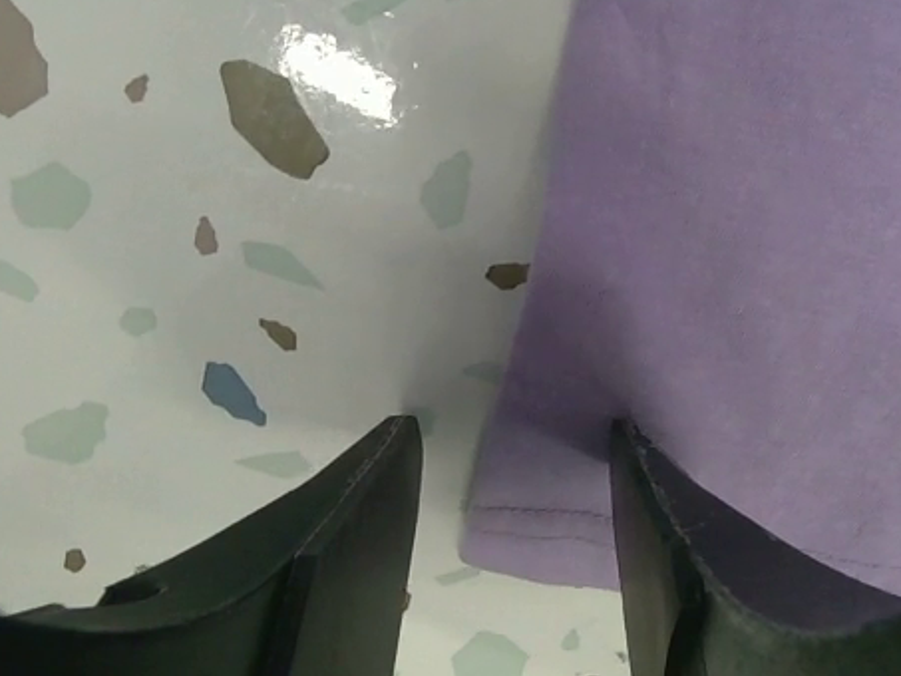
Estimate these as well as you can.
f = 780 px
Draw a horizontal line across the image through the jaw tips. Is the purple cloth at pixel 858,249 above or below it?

above

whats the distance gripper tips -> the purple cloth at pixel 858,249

7.1 cm

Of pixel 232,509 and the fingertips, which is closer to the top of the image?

the fingertips

